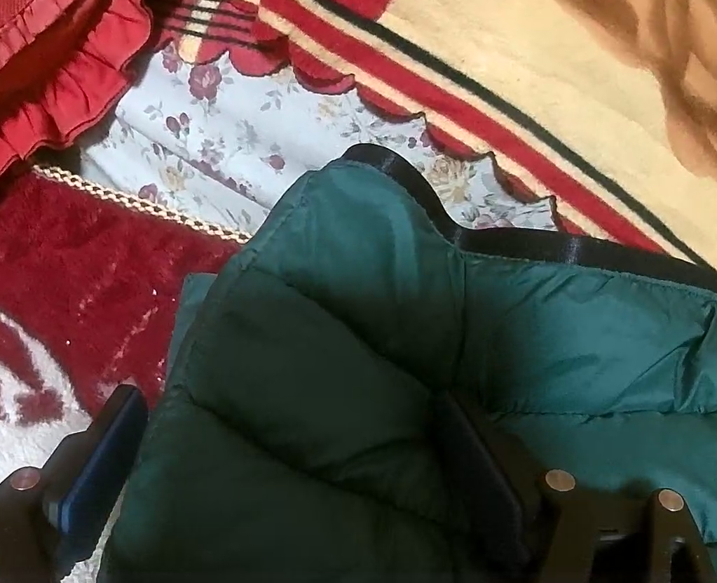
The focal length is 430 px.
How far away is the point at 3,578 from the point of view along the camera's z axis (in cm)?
3.8

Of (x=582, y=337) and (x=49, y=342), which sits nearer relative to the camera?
(x=582, y=337)

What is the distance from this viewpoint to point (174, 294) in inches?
7.55

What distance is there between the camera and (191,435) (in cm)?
9.1

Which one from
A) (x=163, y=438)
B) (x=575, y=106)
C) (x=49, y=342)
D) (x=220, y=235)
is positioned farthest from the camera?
(x=220, y=235)

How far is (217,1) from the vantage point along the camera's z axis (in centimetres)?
18.2

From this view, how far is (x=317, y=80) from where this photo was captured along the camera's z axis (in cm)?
18.6

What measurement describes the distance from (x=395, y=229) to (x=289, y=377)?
0.056m

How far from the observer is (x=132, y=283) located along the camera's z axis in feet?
0.619

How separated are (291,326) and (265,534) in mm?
53

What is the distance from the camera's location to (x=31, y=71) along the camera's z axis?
0.531 ft

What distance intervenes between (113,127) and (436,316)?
20.7cm

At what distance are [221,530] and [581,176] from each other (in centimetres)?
20.4

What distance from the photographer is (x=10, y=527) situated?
0.047m

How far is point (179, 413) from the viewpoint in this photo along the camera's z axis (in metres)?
0.095

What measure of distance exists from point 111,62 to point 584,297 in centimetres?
24.5

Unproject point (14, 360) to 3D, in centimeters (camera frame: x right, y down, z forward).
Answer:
(-15.1, 3.2, 14.6)

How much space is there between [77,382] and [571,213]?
0.782ft

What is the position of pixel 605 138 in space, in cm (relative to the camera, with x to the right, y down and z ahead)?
(12.6, -7.3, 18.1)

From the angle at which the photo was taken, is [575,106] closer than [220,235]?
Yes

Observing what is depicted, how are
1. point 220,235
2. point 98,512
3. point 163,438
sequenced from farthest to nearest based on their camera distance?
point 220,235 > point 163,438 > point 98,512

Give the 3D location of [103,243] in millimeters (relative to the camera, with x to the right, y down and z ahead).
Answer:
(-130, -25, 194)

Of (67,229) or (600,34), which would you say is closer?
(600,34)
